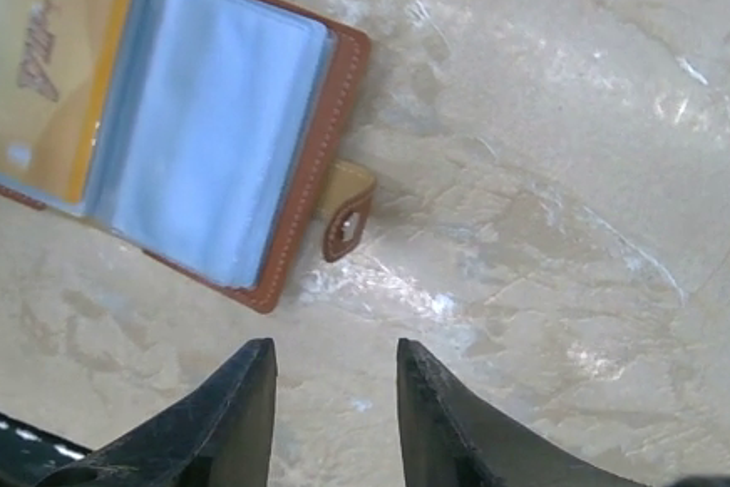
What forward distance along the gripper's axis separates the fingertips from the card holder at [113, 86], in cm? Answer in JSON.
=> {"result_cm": 11.4}
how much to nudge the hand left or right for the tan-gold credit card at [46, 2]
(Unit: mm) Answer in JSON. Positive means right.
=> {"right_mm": -98}
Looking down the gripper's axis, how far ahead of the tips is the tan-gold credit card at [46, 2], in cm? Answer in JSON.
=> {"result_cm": 13.1}
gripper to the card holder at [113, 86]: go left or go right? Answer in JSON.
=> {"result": "left"}
